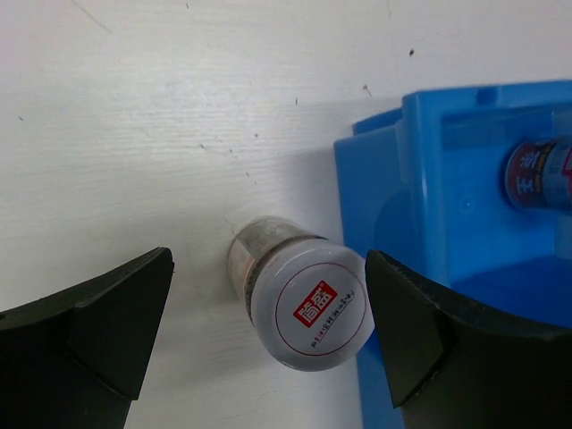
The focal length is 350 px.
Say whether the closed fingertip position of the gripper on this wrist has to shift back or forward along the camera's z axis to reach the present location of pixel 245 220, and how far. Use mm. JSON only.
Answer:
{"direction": "forward", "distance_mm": 91}

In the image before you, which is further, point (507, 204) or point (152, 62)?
point (507, 204)

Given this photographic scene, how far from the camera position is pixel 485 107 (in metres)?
0.152

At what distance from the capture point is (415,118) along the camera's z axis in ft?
0.473

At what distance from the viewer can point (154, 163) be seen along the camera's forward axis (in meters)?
0.221

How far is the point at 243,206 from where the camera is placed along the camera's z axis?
23.9 centimetres

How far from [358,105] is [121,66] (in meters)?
0.159

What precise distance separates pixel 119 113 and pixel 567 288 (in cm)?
33.9

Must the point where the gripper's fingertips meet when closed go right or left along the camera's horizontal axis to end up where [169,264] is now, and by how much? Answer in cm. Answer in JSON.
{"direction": "left", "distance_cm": 4.2}

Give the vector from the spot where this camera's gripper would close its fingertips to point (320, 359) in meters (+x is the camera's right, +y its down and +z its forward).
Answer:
(0.025, 0.049, 0.014)

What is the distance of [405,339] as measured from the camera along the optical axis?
101 millimetres

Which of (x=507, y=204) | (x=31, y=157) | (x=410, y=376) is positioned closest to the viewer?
(x=410, y=376)

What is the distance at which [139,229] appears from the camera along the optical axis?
22.4 cm

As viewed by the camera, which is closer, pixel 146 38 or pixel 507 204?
pixel 146 38

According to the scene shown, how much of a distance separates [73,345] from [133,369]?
0.037 m

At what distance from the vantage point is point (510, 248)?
304mm

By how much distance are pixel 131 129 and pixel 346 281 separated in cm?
15.7

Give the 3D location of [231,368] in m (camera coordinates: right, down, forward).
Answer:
(-0.035, 0.109, 0.252)

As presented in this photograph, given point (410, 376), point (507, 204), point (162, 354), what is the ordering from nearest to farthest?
point (410, 376)
point (162, 354)
point (507, 204)

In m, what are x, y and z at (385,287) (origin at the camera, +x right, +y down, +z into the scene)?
(0.037, 0.024, 0.122)

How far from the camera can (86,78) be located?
205 millimetres

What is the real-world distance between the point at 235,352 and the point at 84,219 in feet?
0.444

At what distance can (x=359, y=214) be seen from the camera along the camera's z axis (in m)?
0.226

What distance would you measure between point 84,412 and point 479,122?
12.23 inches

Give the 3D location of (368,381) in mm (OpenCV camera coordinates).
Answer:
(66, 121, 259)

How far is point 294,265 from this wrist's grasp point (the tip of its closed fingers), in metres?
0.013

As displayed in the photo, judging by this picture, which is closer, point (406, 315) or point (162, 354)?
point (406, 315)
